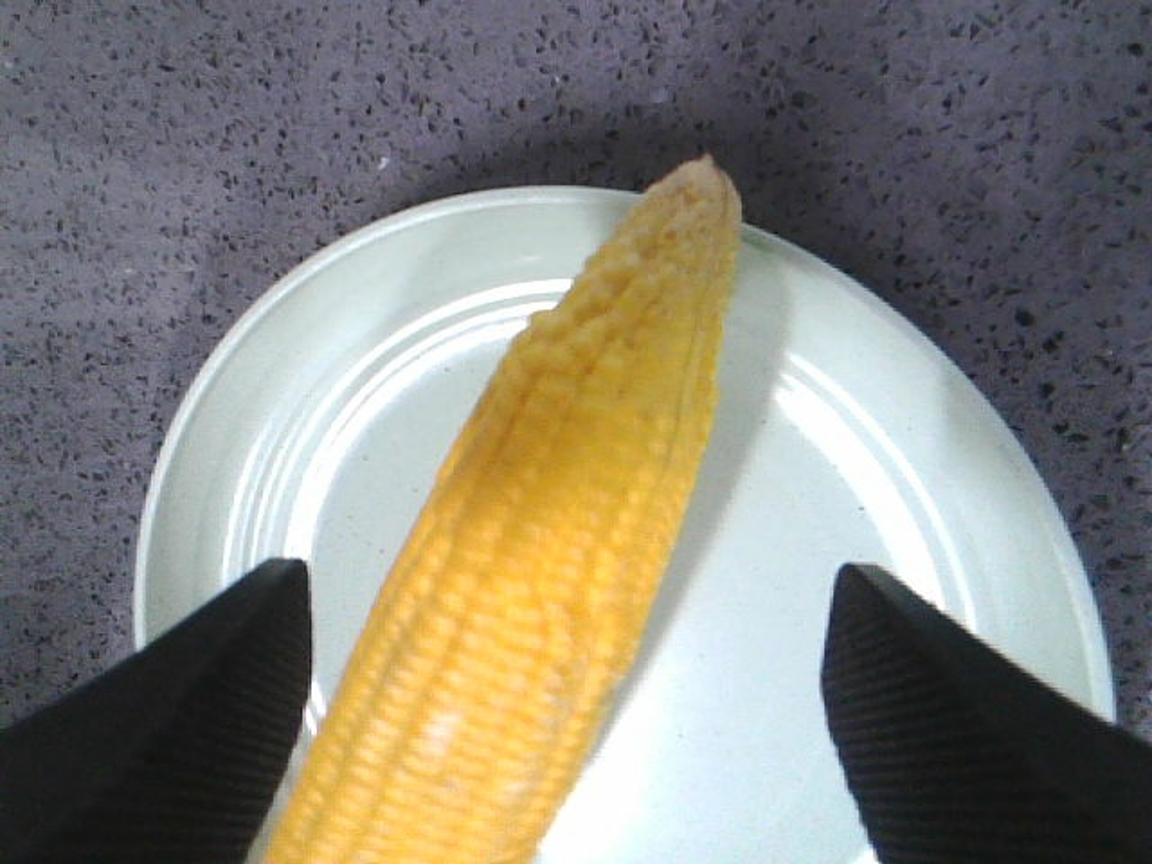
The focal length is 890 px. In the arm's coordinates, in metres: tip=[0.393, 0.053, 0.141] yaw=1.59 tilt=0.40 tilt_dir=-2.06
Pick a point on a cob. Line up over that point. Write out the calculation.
Cob: pixel (494, 652)
Where the gripper would land: (596, 603)
Error right in the image ~ -0.013 m
Error up in the image ~ -0.008 m
Image right, in the arm's axes = (cos(yaw), sin(yaw)) = (cos(1.59), sin(1.59)) = (-0.019, 1.000)
Image up, in the arm's axes = (-sin(yaw), cos(yaw)) = (-1.000, -0.019)
Move = error right * image right + error up * image up = -0.013 * (-0.019, 1.000) + (-0.008) * (-1.000, -0.019) = (0.008, -0.013) m
Target = tip + move = (0.393, 0.053) + (0.008, -0.013) = (0.401, 0.040) m
Length of the move = sqrt(0.008**2 + (-0.013)**2) = 0.015 m
Already lined up (within 0.02 m)? 0.015 < 0.02, so yes
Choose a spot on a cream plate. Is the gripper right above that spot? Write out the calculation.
Cream plate: pixel (857, 450)
Where the gripper would land: (596, 603)
Error right in the image ~ 0.033 m
Error up in the image ~ 0.014 m
Image right, in the arm's axes = (cos(yaw), sin(yaw)) = (cos(1.59), sin(1.59)) = (-0.019, 1.000)
Image up, in the arm's axes = (-sin(yaw), cos(yaw)) = (-1.000, -0.019)
Move = error right * image right + error up * image up = 0.033 * (-0.019, 1.000) + 0.014 * (-1.000, -0.019) = (-0.015, 0.033) m
Target = tip + move = (0.393, 0.053) + (-0.015, 0.033) = (0.378, 0.086) m
Length of the move = sqrt((-0.015)**2 + 0.033**2) = 0.036 m
Lined up (within 0.02 m)? 0.036 >= 0.02, so no
